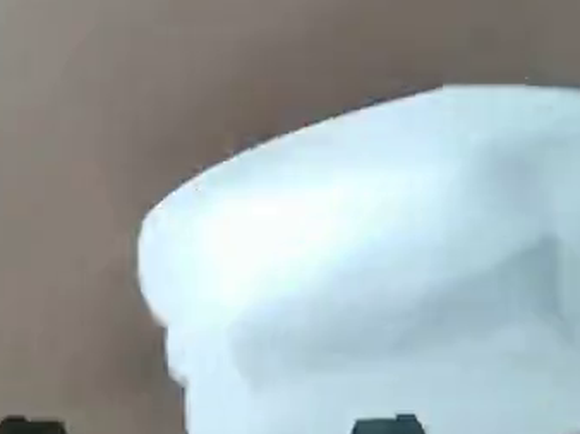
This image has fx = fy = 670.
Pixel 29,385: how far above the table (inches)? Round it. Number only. 0
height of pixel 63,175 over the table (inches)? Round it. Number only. 0
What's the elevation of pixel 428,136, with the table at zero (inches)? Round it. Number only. 1
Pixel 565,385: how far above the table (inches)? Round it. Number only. 1
